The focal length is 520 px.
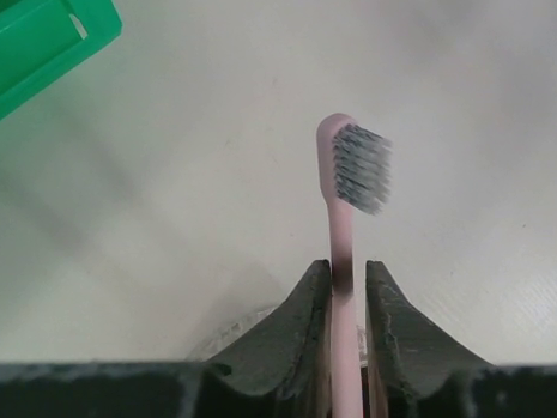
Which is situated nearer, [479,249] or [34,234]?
[34,234]

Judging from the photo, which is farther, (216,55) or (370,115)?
(370,115)

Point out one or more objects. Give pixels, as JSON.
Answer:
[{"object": "pink toothbrush", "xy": [337, 226]}]

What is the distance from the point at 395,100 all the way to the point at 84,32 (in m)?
0.161

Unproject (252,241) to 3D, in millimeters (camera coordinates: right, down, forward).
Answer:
(-11, 15, 248)

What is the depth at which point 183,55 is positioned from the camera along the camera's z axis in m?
0.250

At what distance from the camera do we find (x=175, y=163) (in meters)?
0.241

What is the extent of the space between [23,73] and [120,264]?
82 mm

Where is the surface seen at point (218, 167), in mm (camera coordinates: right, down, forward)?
(-27, -20, 248)

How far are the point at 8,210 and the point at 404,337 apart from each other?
0.183 m

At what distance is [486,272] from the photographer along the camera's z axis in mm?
292

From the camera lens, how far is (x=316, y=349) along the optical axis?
0.086 m

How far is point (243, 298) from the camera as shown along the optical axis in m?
0.243

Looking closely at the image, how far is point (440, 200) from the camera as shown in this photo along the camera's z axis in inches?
11.33

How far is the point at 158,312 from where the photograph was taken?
230 mm

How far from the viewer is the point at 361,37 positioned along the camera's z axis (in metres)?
0.285
